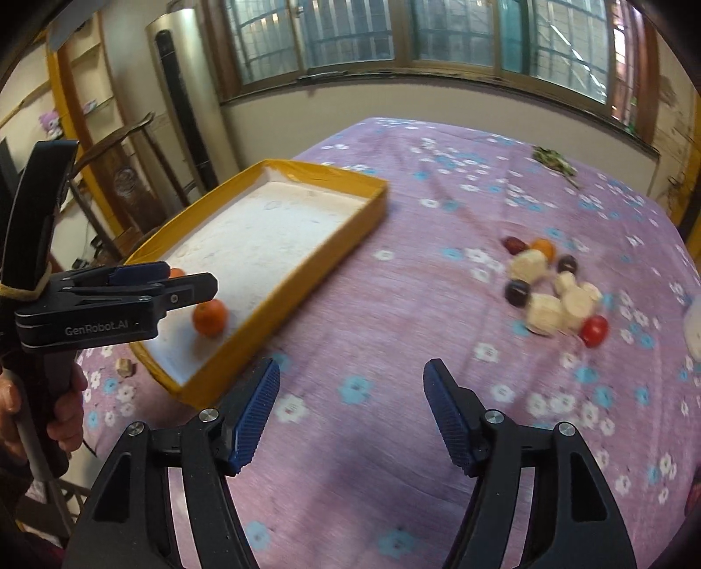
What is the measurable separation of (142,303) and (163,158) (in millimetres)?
1015

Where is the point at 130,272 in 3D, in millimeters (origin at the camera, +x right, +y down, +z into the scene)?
(-177, -16, 166)

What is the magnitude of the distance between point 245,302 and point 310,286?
0.070 meters

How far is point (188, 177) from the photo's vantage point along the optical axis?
5.424 feet

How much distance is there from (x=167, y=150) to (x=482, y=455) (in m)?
2.196

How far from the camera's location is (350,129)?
1.944 feet

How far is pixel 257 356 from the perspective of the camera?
0.695 ft

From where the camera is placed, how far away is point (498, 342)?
0.629 feet

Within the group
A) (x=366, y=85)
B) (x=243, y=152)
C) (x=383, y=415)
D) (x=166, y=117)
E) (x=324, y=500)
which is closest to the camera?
(x=324, y=500)

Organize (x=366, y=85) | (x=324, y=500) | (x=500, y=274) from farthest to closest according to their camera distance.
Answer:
(x=366, y=85), (x=500, y=274), (x=324, y=500)

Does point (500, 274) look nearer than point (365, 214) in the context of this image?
Yes

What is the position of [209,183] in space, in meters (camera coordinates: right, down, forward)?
(-0.988, -0.770, 1.619)

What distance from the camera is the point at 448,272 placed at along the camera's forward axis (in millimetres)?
245

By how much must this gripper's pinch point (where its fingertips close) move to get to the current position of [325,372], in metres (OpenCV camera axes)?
(-0.019, 0.025, 0.068)

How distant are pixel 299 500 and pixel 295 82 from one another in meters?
1.748

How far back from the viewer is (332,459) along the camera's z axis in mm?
152

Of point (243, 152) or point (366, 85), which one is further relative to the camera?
point (243, 152)

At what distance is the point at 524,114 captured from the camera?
31.83 inches

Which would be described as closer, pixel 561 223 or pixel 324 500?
pixel 324 500

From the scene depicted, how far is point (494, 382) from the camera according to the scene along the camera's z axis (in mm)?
171

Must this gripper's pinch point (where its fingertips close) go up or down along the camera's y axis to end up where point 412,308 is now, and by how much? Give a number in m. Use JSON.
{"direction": "up", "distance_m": 0.022}

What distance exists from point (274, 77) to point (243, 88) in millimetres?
321

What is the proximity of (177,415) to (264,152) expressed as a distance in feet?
6.426

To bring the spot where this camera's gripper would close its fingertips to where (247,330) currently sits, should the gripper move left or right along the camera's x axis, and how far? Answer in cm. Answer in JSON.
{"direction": "left", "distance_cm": 7.7}

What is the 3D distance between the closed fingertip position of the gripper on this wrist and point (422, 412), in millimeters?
78

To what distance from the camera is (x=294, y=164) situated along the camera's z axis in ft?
1.204

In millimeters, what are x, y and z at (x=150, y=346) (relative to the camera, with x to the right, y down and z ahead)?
(-208, 58, 223)
